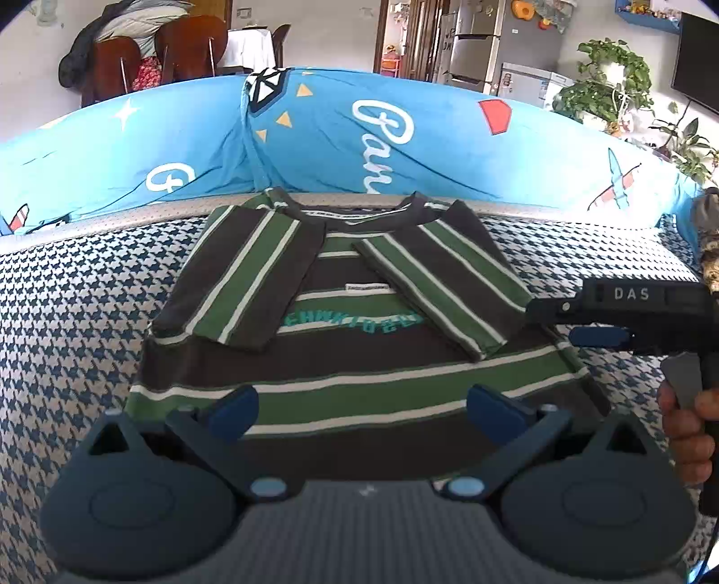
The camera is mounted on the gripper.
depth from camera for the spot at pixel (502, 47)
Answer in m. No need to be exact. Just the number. 1.58
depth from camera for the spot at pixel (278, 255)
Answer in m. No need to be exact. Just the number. 0.32
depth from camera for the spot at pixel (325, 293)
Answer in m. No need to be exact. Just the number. 0.29
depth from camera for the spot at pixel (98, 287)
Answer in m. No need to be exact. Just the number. 0.28
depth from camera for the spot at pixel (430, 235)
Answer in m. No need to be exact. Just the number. 0.37
